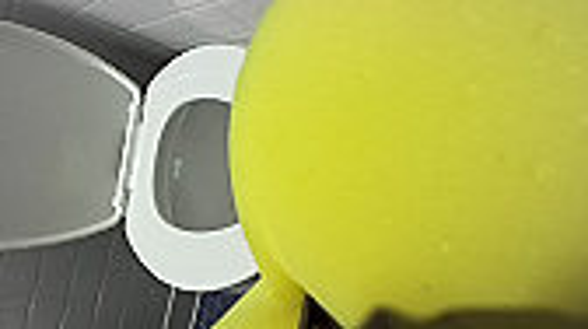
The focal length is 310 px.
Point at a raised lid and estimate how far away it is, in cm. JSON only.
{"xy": [61, 145], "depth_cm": 54.8}
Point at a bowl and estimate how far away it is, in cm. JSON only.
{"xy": [197, 166], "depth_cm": 57.9}
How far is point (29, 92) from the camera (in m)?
0.519
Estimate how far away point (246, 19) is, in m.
0.481
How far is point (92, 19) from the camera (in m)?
0.594
